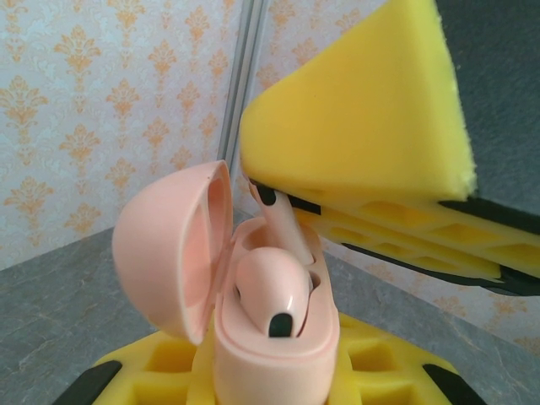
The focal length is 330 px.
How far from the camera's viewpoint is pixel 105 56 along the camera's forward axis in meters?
0.448

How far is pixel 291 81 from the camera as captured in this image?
0.060m

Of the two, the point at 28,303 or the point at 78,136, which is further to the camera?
the point at 78,136

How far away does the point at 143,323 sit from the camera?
416 millimetres

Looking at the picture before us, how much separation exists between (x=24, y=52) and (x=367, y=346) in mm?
464

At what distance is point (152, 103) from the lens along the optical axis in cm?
55.1

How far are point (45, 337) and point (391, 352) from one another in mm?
428

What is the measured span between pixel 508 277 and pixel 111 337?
1.369 ft

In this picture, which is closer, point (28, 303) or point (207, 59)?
point (28, 303)

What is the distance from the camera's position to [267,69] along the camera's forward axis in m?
0.680

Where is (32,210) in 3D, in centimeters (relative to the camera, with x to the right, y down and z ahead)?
(-31.8, 1.0, 44.7)

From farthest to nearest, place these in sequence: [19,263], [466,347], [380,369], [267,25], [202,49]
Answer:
[267,25] > [202,49] > [466,347] > [19,263] > [380,369]

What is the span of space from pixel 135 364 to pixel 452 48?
2.95 inches

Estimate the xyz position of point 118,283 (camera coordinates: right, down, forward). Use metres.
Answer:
(-0.208, 0.114, 0.465)

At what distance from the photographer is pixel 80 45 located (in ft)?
1.366

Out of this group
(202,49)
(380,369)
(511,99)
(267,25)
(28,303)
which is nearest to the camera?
(511,99)

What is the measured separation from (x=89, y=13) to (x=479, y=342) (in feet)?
2.405

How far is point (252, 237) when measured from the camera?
78mm

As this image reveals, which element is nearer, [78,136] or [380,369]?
[380,369]

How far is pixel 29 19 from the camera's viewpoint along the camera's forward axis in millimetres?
361

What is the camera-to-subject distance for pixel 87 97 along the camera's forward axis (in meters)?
0.450

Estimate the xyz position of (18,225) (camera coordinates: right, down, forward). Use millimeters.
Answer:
(-330, 30, 439)

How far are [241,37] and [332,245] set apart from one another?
46.8cm
